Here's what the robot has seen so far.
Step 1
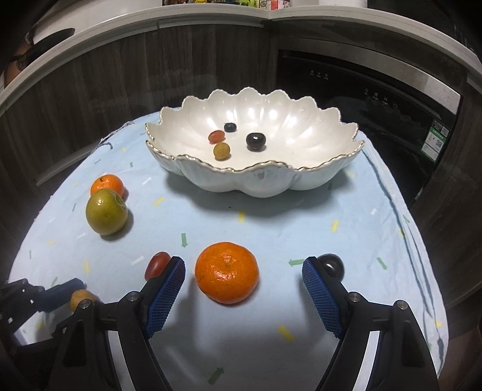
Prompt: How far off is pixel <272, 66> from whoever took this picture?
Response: 20.8 inches

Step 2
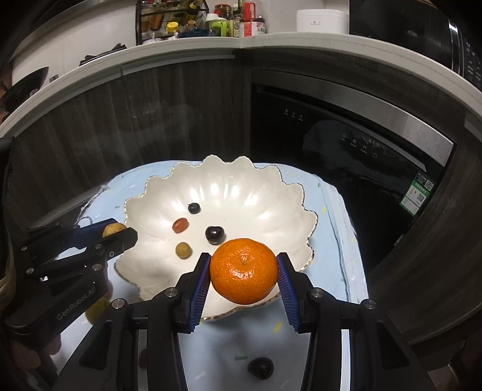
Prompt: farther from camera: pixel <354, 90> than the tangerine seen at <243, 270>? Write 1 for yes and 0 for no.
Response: 1

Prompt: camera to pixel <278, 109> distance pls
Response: 18.9 inches

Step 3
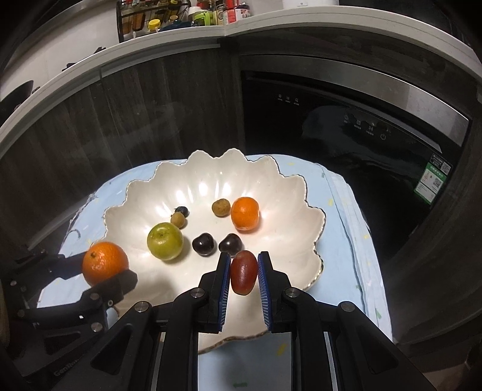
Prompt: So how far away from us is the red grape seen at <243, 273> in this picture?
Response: 4.3 inches

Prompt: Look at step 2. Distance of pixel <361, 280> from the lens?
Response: 8.6 inches

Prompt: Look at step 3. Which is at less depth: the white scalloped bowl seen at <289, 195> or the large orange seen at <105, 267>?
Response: the large orange

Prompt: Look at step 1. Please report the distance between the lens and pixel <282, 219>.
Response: 7.1 inches

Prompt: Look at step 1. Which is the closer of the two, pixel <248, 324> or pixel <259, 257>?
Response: pixel <248, 324>

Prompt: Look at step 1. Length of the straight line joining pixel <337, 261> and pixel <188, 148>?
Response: 9.3 inches

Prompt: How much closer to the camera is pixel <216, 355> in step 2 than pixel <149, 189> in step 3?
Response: 4.3 inches

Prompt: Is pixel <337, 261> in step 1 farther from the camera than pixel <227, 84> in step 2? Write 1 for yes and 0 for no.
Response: 0

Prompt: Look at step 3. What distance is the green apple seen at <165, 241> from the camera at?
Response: 8.0 inches

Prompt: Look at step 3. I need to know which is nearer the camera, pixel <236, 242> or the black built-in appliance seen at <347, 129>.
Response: pixel <236, 242>

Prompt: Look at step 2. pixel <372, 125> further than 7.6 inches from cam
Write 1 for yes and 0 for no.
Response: 1

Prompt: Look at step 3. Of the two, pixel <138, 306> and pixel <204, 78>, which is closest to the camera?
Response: pixel <138, 306>

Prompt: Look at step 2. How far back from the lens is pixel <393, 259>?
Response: 12.6 inches

